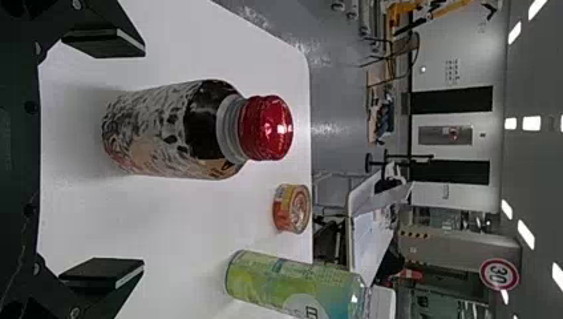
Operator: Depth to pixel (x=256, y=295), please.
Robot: 30.6 centimetres, roughly.
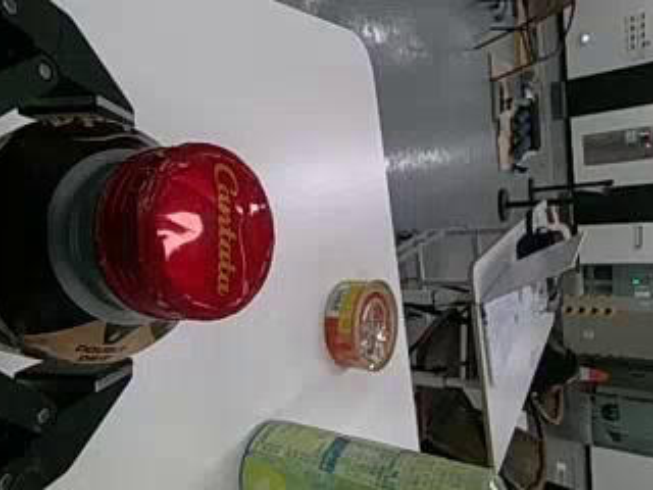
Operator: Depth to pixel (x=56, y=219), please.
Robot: 9.1 centimetres, roughly.
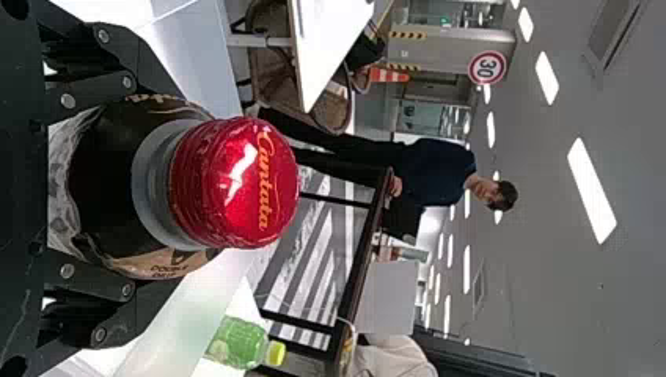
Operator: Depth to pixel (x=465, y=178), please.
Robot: 211.7 centimetres, roughly.
